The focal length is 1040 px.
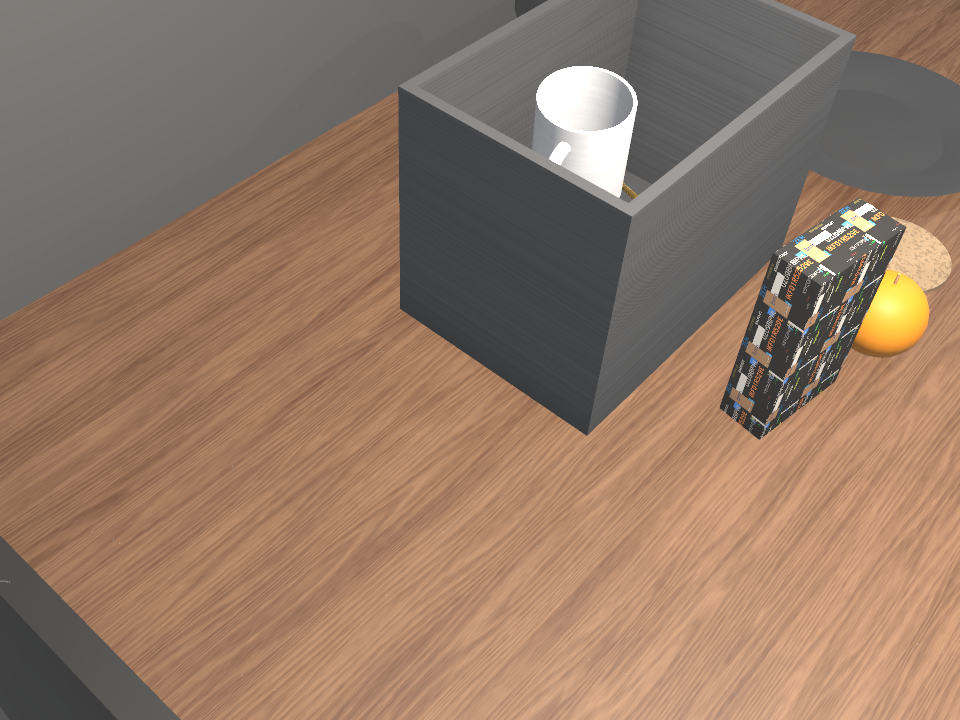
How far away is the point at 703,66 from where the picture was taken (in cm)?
90.0

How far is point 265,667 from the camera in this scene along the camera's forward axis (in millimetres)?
666

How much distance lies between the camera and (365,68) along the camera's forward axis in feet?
4.35

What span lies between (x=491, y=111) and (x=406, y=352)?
0.20 metres

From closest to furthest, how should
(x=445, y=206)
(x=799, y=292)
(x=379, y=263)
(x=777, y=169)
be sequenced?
(x=799, y=292) < (x=445, y=206) < (x=777, y=169) < (x=379, y=263)

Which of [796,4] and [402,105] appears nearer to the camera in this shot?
[402,105]

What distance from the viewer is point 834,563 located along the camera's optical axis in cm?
74.0

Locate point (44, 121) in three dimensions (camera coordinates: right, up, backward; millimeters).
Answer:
(-418, 229, -999)

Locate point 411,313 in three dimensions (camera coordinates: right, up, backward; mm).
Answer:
(-58, 39, -880)

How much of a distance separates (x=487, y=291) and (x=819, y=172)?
0.42 metres

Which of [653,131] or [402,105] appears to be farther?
[653,131]

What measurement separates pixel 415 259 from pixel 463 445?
155 mm

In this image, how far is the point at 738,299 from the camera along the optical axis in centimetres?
91.7

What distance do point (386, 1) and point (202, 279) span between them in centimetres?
55.5

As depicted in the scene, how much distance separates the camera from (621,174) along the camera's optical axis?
0.79 m

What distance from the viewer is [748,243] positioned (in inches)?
34.31

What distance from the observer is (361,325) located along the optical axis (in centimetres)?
87.3
